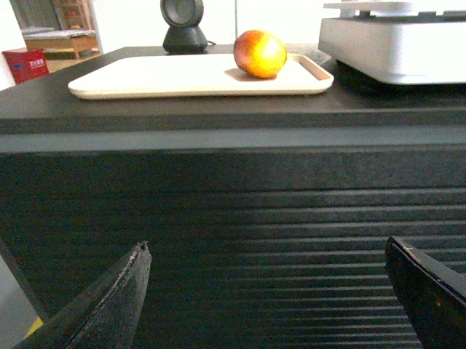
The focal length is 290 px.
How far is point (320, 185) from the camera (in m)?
0.305
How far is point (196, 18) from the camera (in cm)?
63.6
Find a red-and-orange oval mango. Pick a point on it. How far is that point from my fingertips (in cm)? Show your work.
Where the fingertips would meet: pixel (265, 246), depth ≈ 10.0 cm
Red-and-orange oval mango: pixel (260, 53), depth ≈ 36.1 cm
Ahead = object depth - fingertip depth = 36.1 - 10.0 = 26.1 cm
Right of the fingertips ≈ 1.7 cm
Down from the fingertips ≈ -18.0 cm
Distance = √(ahead² + right² + down²) = √(26.1² + 1.7² + (-18.0)²) = 31.8 cm
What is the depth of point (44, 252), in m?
0.352
